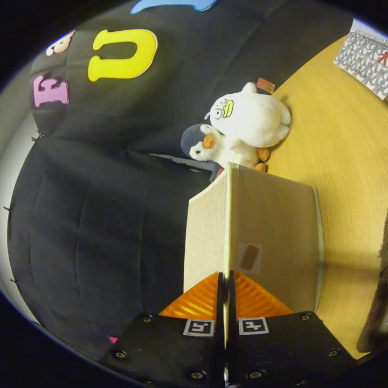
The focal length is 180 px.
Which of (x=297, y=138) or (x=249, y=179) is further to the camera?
(x=297, y=138)

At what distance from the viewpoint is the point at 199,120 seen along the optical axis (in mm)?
743

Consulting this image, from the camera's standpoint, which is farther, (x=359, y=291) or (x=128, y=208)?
(x=128, y=208)

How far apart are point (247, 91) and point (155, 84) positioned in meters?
0.413

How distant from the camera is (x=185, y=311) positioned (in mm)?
84

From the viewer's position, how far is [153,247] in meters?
0.903

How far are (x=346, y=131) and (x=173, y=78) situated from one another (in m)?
0.611

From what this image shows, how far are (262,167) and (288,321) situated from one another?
1.372 ft

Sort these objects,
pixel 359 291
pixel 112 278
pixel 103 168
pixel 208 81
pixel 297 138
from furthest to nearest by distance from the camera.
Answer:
1. pixel 103 168
2. pixel 112 278
3. pixel 208 81
4. pixel 297 138
5. pixel 359 291

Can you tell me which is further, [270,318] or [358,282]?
[358,282]

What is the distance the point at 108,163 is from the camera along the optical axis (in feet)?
3.143

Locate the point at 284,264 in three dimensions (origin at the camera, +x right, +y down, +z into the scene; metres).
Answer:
(0.110, 0.102, 0.184)

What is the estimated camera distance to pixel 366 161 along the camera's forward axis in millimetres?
166

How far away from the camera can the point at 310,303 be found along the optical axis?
0.179 meters

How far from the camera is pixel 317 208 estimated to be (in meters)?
0.249

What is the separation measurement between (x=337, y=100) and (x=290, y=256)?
1.128 feet

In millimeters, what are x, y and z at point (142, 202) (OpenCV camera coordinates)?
(-287, 54, 953)

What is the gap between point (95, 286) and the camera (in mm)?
740

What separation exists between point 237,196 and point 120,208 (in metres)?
0.867

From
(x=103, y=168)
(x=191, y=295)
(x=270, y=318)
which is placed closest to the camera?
(x=270, y=318)

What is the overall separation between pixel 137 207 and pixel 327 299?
0.937 m

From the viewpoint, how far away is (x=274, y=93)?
43.7 cm

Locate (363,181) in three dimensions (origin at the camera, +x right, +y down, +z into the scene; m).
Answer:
(0.248, -0.026, 0.171)
